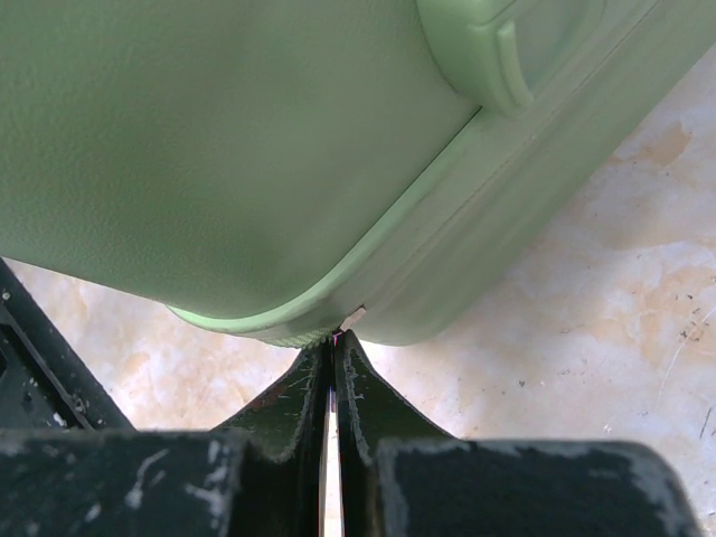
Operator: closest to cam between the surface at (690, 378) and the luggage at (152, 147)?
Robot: the luggage at (152, 147)
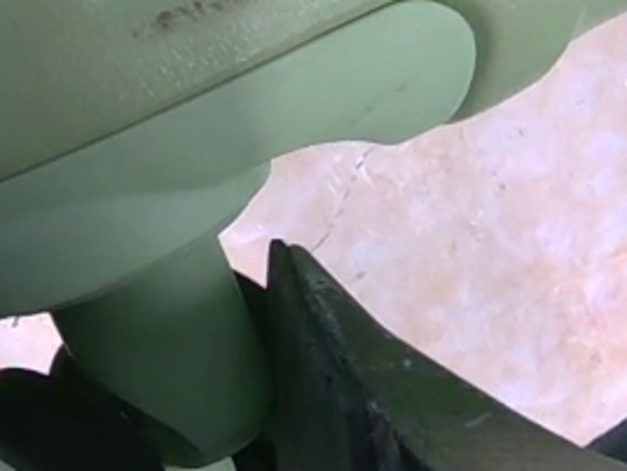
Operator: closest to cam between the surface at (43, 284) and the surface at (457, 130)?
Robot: the surface at (43, 284)
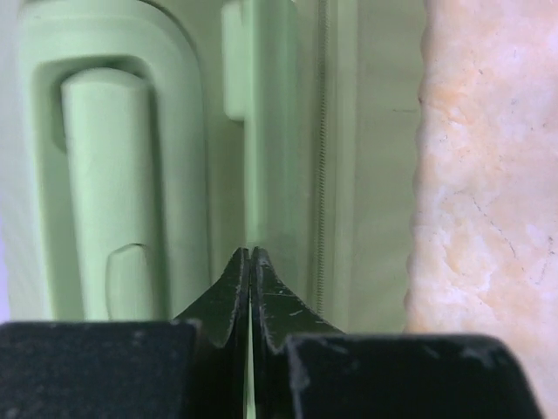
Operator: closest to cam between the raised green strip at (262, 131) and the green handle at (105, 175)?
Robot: the green handle
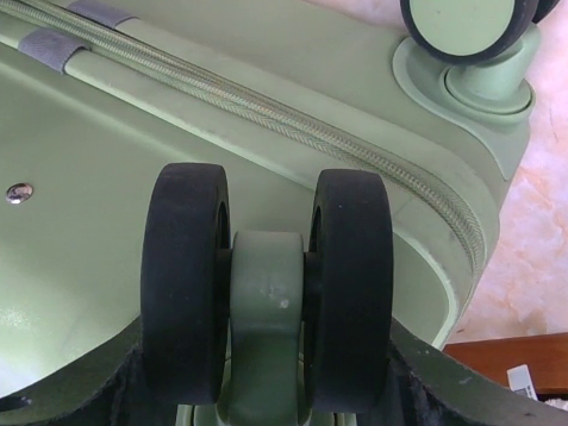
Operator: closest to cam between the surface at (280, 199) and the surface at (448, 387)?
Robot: the surface at (448, 387)
